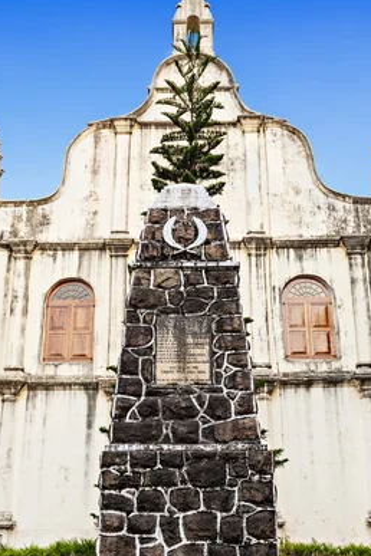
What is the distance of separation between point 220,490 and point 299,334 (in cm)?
944

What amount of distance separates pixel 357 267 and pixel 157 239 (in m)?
9.33

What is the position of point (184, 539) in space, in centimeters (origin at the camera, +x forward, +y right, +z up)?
(526, -1, -242)

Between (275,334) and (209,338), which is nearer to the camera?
(209,338)

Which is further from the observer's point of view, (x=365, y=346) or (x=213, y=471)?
(x=365, y=346)

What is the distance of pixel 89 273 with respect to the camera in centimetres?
1532

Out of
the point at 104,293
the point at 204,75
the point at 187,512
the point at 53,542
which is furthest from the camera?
the point at 204,75

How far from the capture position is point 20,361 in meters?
14.3

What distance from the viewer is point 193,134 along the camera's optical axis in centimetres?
1022

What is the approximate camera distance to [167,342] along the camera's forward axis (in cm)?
627

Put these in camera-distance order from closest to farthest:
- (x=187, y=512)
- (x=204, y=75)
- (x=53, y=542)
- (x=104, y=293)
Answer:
(x=187, y=512) < (x=53, y=542) < (x=104, y=293) < (x=204, y=75)

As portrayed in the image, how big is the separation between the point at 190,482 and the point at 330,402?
8.93m

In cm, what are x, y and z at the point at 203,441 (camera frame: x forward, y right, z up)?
(573, 18, -162)

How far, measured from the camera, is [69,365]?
563 inches

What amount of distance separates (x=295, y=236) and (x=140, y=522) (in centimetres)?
1131

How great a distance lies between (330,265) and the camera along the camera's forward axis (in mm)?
15246

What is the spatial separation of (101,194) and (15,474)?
25.0 feet

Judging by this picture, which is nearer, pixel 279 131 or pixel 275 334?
pixel 275 334

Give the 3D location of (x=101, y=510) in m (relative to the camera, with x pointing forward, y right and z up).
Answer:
(5.38, -0.79, -2.19)

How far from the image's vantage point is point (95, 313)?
585 inches

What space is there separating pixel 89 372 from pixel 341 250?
7132 millimetres

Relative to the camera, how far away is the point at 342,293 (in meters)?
14.9

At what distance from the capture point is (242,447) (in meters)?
5.60
